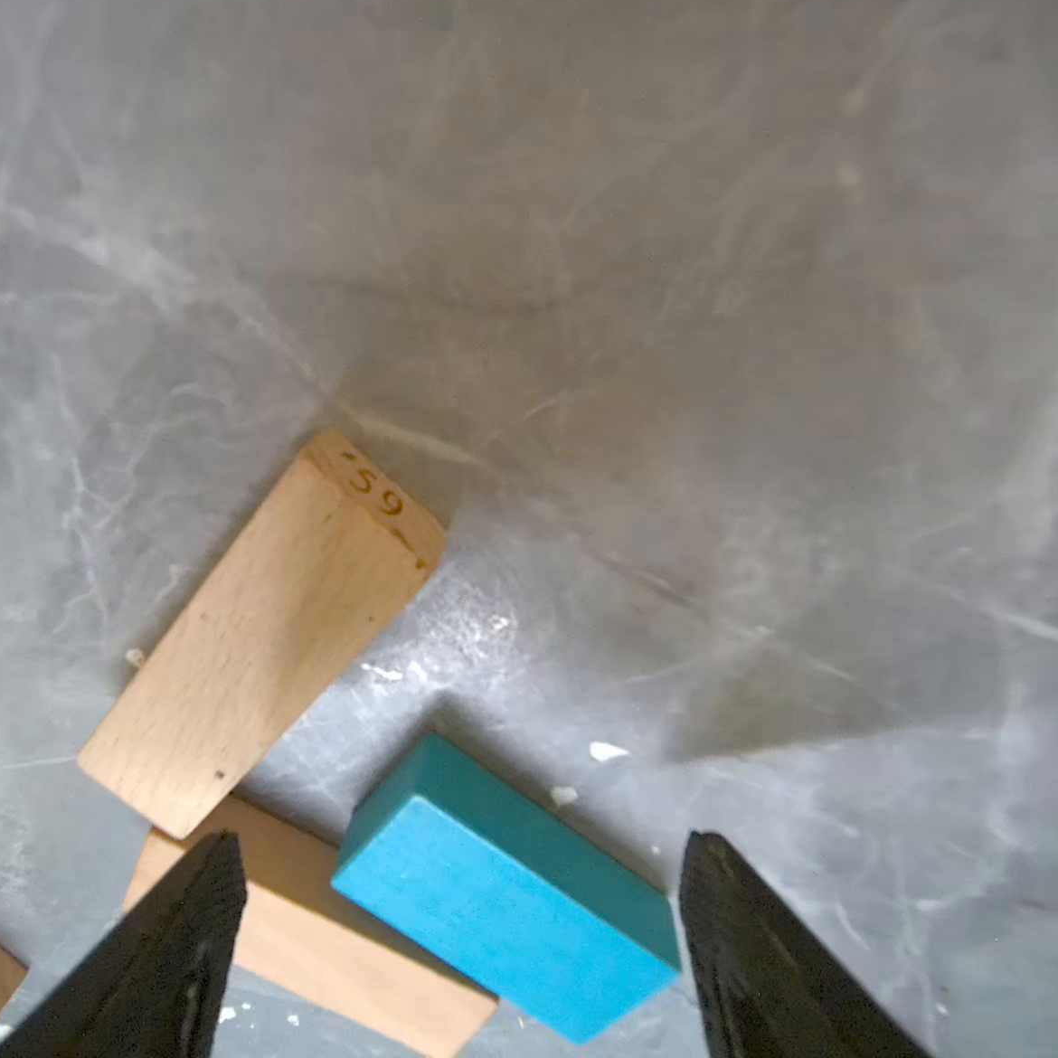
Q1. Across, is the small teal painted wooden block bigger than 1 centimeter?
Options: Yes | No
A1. Yes

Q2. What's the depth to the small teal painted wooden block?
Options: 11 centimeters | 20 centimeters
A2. 11 centimeters

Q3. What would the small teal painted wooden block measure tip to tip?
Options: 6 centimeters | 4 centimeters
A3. 6 centimeters

